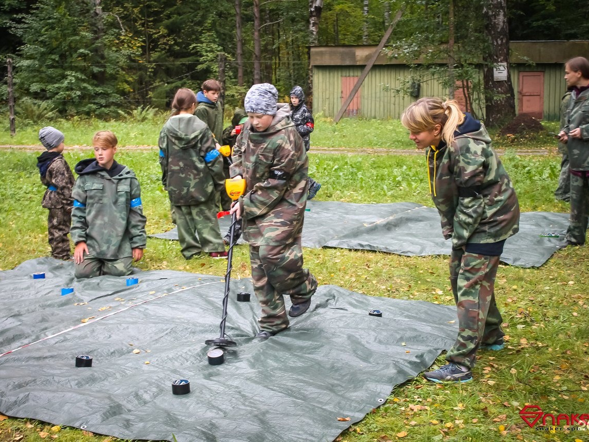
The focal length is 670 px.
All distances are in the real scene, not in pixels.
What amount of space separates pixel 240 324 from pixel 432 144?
2.21 m

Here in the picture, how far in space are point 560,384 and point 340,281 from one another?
9.52 ft

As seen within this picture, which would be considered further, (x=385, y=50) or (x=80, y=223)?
(x=385, y=50)

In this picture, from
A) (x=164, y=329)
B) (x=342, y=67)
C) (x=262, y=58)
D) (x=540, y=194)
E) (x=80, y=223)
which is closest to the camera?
(x=164, y=329)

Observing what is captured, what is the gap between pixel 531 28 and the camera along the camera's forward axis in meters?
31.9

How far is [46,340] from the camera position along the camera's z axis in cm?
500

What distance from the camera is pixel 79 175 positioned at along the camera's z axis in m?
6.80

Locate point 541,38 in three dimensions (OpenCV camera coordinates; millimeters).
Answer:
(11614, -8613, 31879)

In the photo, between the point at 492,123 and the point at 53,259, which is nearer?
the point at 53,259

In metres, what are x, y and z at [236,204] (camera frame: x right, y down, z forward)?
(-0.44, -0.12, 5.08)

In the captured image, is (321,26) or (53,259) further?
(321,26)

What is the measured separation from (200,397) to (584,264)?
15.8 ft

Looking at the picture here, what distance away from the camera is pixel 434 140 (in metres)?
4.08

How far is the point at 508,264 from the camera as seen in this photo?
7.25 m

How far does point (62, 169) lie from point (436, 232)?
15.3ft

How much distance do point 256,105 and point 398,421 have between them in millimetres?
2392

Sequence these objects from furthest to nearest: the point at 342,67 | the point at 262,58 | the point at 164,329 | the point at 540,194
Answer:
the point at 262,58, the point at 342,67, the point at 540,194, the point at 164,329

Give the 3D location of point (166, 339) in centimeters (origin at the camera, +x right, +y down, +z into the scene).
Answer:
(-97, 89, 506)

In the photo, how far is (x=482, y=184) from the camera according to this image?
4.03 metres

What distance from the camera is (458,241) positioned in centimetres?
416

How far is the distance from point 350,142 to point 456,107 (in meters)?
15.1

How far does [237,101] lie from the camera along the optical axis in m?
26.1

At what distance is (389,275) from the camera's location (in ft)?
23.0
